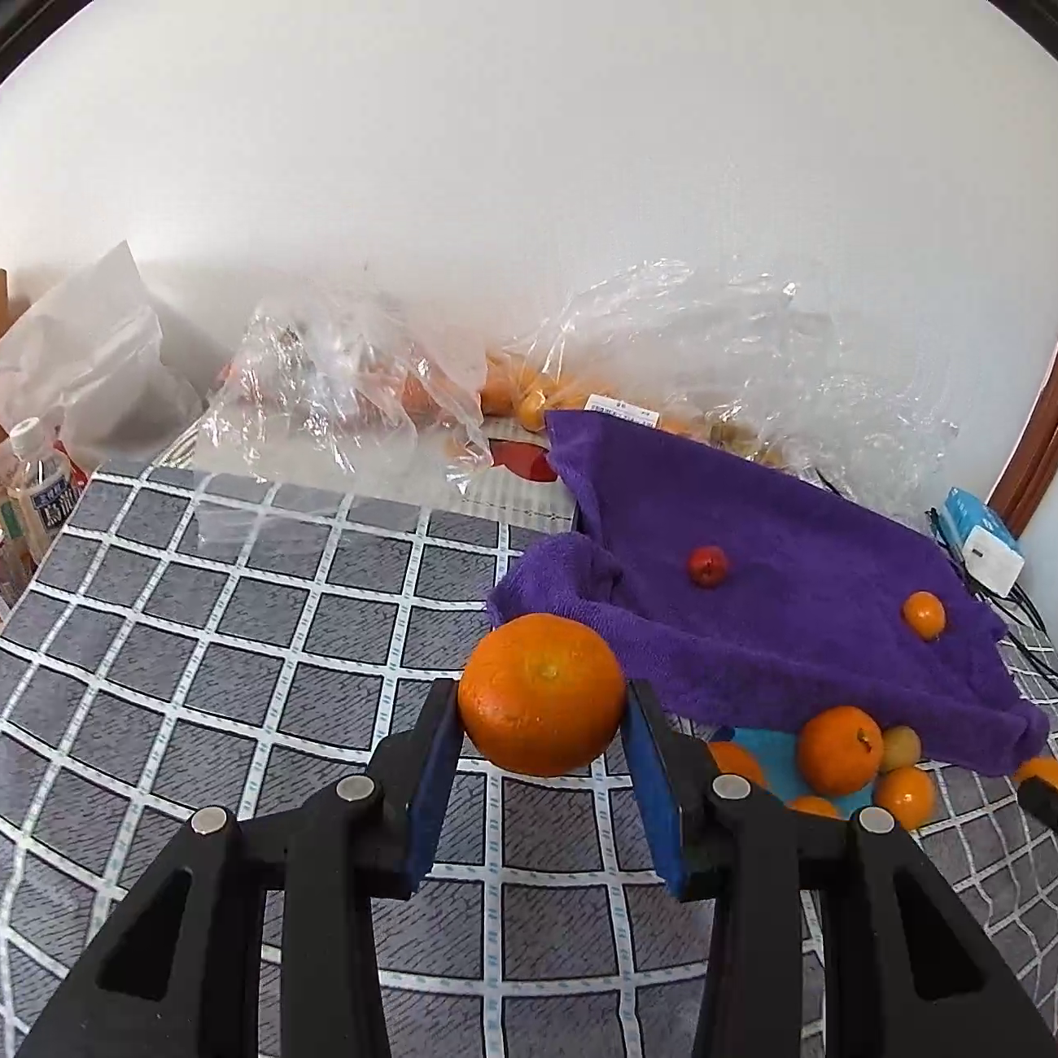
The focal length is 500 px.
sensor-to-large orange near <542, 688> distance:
0.102 metres.
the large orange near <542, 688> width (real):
0.036 metres.
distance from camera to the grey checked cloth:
0.155 metres.
